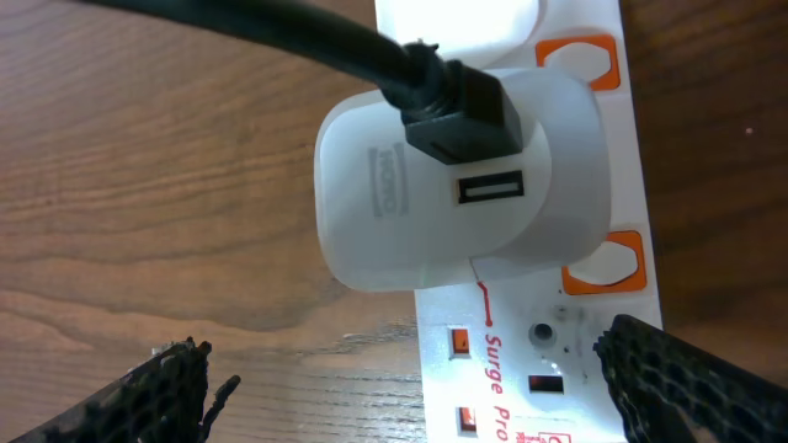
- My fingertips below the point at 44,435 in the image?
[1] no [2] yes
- [1] no
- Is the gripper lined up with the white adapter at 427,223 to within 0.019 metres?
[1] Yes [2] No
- [2] No
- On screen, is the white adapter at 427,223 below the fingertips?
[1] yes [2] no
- [2] no
